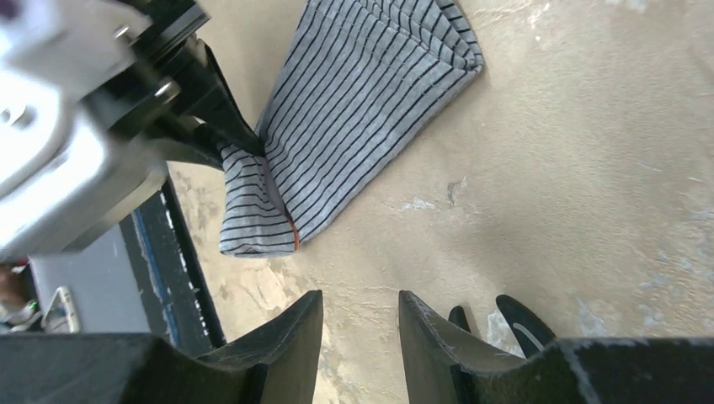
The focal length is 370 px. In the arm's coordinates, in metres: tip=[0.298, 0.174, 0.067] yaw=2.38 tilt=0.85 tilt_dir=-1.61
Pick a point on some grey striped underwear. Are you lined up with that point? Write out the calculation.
Grey striped underwear: pixel (385, 58)
Going straight down, the gripper lands at: (427, 261)
Offset right in the picture ≈ -0.025 m
Offset up in the picture ≈ 0.107 m
Picture right, in the arm's axes = (cos(yaw), sin(yaw)) = (cos(2.38), sin(2.38)) = (-0.724, 0.690)
Picture up, in the arm's axes = (-sin(yaw), cos(yaw)) = (-0.690, -0.724)
Move = offset right · picture right + offset up · picture up = -0.025 · (-0.724, 0.690) + 0.107 · (-0.690, -0.724) = (-0.056, -0.095) m
New position = tip + move = (0.298, 0.174) + (-0.056, -0.095) = (0.242, 0.079) m
Distance to move = √((-0.056)² + (-0.095)²) = 0.110 m
Lined up (within 0.02 m)? 0.110 ≥ 0.02, so no
